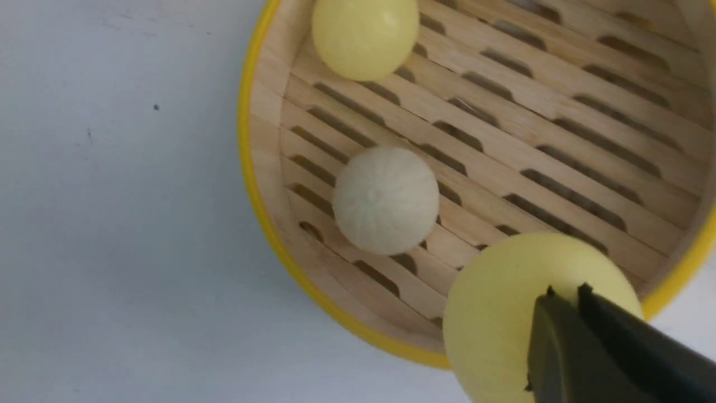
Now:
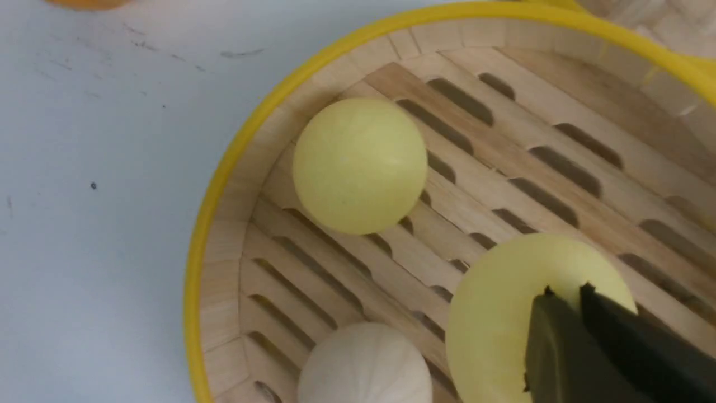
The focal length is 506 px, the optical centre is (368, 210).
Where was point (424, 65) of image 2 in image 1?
out of view
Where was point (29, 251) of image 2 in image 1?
[106, 171]
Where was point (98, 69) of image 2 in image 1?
[153, 13]
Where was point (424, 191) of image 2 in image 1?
[417, 46]
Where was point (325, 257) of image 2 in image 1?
[345, 114]
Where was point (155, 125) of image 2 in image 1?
[202, 50]
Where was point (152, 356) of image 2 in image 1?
[211, 238]
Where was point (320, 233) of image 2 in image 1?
[340, 95]
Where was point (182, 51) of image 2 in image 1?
out of view
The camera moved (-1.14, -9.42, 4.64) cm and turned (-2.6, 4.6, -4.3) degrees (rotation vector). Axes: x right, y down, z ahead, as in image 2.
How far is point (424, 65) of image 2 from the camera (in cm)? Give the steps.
Match in image 1: out of view, so can't triangulate
Depth ≈ 22.7 cm
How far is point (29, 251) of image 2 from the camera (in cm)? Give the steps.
Match in image 1: (106, 171)
Lens distortion: small
Corrected for the turn = (106, 171) rotated by (2.6, -4.6, 4.3) degrees = (55, 123)
Disparity in y = 123 − 251 = -128 px
Pixels from centre = 123 − 210 = -87 px
Depth = (focal length × move down − pixels from centre × move ahead) ÷ disparity = (506 × (-9.42) − (-87) × 4.64) ÷ (-128) = (-4766.52 − (-403.68)) ÷ (-128) = -4362.84 ÷ (-128) = 34.1 cm
